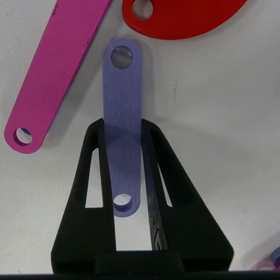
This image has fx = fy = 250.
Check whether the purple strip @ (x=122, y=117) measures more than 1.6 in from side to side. No
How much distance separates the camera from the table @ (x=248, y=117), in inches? 4.9 in
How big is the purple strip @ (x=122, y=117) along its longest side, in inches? 3.4 in
